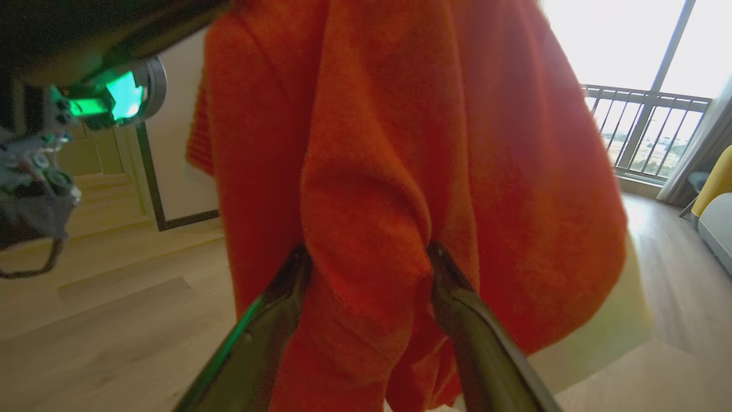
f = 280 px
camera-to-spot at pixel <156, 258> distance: 1.05 meters
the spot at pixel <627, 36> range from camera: 2.68 meters
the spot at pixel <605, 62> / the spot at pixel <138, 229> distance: 4.15 meters
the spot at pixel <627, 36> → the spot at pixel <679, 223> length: 1.94 meters
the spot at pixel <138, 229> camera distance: 1.22 meters
